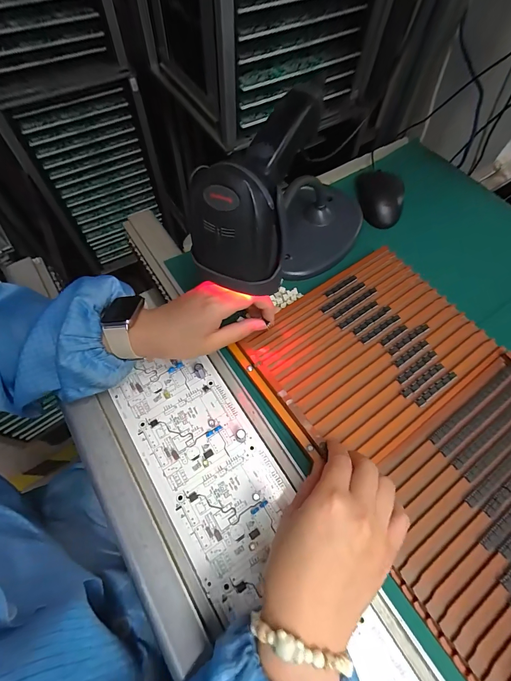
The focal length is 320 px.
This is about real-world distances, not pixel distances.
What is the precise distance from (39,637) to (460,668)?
30.3 cm

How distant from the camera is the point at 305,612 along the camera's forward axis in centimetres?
19.0

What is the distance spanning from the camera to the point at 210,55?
1.906 ft

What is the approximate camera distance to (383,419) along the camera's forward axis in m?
0.315

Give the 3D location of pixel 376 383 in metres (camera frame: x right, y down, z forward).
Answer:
(0.126, 0.045, 0.332)

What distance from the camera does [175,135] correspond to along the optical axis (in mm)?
901

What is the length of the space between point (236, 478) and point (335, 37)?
2.711ft

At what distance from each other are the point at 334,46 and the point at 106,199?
0.765 metres

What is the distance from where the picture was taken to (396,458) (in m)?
0.299

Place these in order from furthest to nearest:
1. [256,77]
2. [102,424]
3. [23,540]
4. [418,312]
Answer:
[256,77], [418,312], [102,424], [23,540]

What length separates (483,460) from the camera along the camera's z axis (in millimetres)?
297

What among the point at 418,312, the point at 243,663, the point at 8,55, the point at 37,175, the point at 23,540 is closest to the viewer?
the point at 243,663

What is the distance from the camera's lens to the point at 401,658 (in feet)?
0.865

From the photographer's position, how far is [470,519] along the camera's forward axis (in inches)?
10.96

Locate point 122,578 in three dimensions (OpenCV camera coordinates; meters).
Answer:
(-0.144, 0.259, 0.347)

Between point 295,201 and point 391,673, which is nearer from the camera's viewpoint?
point 391,673

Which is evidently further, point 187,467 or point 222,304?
point 187,467

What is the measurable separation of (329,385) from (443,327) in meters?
0.156

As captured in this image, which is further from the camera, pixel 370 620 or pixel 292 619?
pixel 370 620

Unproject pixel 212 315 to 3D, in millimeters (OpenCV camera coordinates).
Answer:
(-39, -22, 284)

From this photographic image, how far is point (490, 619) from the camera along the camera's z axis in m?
0.249

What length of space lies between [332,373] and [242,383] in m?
0.097

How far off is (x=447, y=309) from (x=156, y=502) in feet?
1.252
